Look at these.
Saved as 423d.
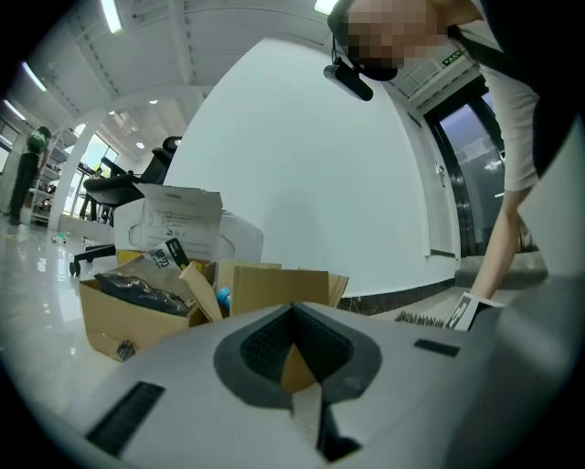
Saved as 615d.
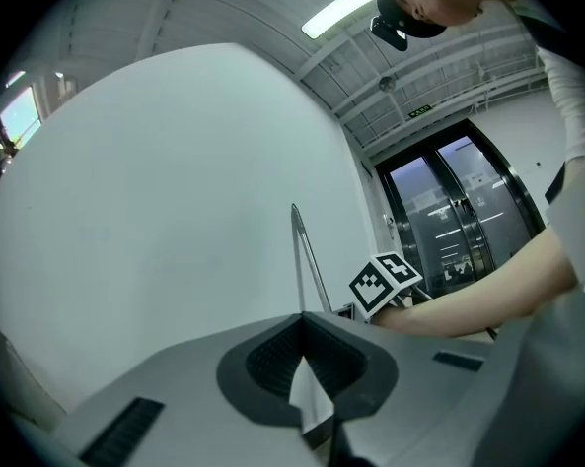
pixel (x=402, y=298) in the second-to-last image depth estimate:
62.3cm.
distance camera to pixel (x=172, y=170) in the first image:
38.1cm.
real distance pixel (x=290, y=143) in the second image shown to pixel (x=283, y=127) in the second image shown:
10.8cm.
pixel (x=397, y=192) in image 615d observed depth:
196.9cm.
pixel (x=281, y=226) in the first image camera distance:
46.8cm.
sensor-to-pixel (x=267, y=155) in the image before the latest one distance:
48.1cm.
